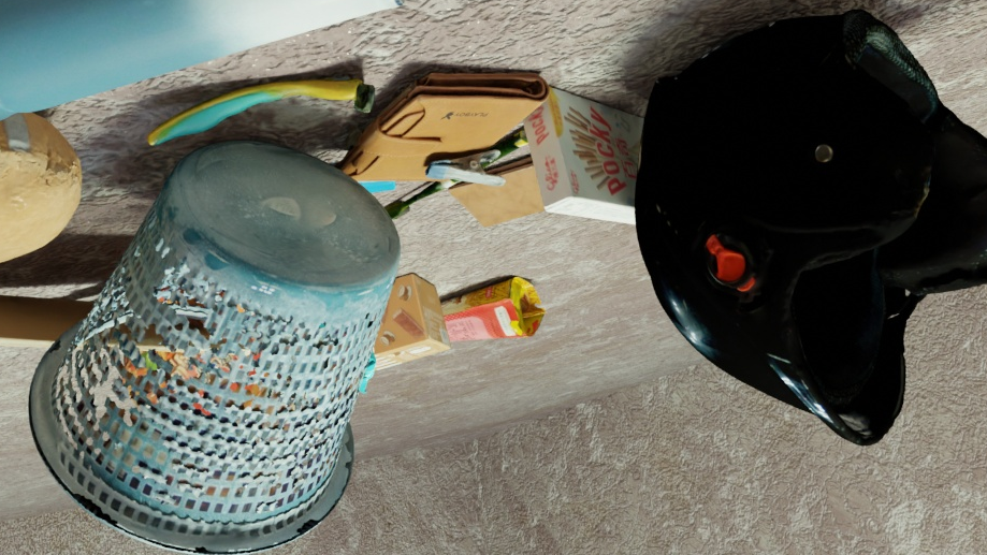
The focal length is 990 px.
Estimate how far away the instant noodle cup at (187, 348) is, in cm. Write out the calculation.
Endpoints: (114, 329), (260, 356)
Actual size ≈ 14.1 cm
Size in the image = sqrt((260 - 114)^2 + (356 - 329)^2) = 148 px
Distance from the camera = focal length * actual size / size in the image = 990 * 14.1 / 148 = 94.3 cm
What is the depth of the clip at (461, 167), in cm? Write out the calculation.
Endpoints: (427, 167), (500, 157)
Actual size ≈ 5.1 cm
Size in the image = sqrt((500 - 427)^2 + (167 - 157)^2) = 74 px
Distance from the camera = focal length * actual size / size in the image = 990 * 5.1 / 74 = 68.2 cm
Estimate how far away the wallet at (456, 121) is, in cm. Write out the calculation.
Endpoints: (344, 172), (539, 73)
Actual size ≈ 14.9 cm
Size in the image = sqrt((539 - 344)^2 + (172 - 73)^2) = 219 px
Distance from the camera = focal length * actual size / size in the image = 990 * 14.9 / 219 = 67.4 cm
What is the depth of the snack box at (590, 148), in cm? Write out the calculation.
Endpoints: (577, 95), (578, 217)
Actual size ≈ 9.0 cm
Size in the image = sqrt((578 - 577)^2 + (217 - 95)^2) = 122 px
Distance from the camera = focal length * actual size / size in the image = 990 * 9.0 / 122 = 73.0 cm
